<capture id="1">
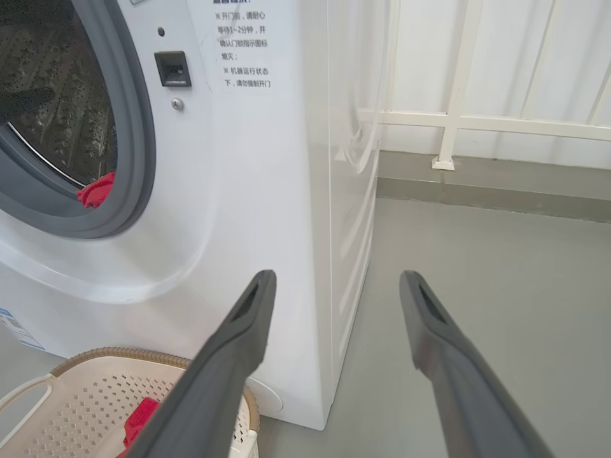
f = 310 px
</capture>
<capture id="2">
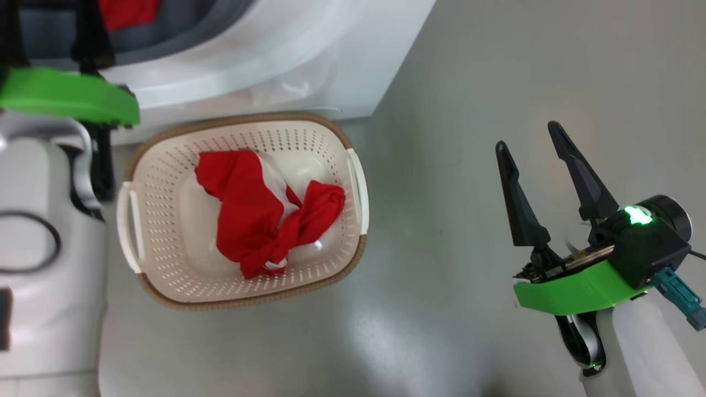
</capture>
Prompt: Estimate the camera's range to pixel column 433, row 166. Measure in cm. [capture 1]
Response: 107

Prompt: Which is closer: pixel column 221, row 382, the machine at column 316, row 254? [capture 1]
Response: pixel column 221, row 382

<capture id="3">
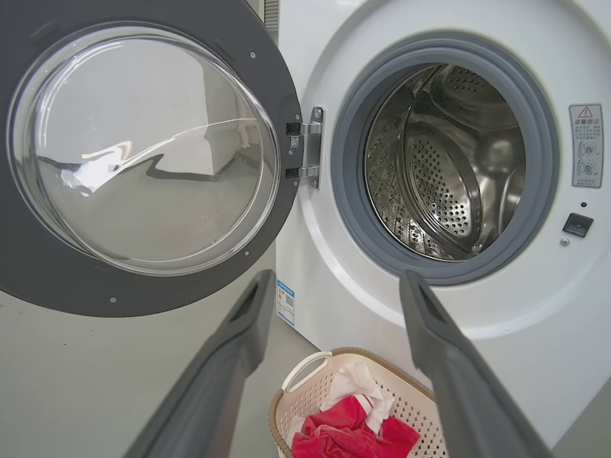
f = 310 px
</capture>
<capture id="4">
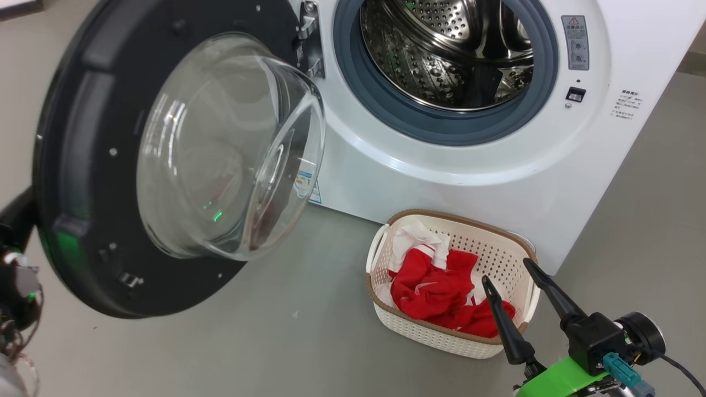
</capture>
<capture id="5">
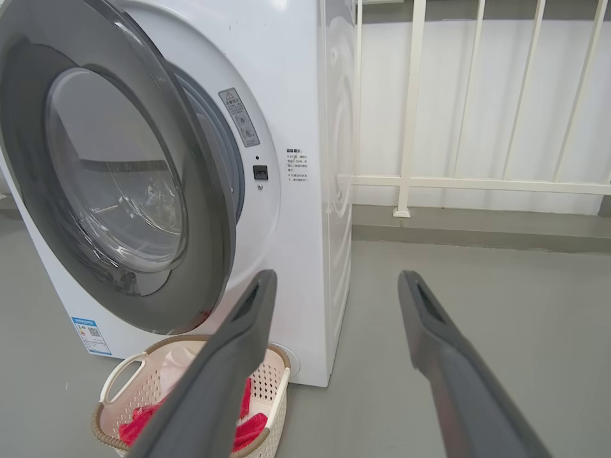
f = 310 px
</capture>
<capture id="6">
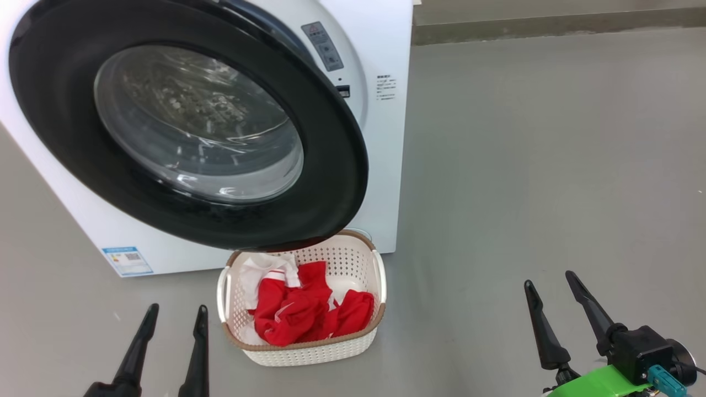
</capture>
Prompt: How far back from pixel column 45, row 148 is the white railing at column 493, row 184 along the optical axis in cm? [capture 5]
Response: 72

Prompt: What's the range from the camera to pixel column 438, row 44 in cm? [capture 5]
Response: 126

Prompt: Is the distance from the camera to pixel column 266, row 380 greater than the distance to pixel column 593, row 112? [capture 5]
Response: No.

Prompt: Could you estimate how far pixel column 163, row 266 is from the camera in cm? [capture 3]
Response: 50

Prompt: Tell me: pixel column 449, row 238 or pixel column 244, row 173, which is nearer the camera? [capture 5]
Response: pixel column 244, row 173

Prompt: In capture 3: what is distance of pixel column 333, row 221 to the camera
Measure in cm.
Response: 60

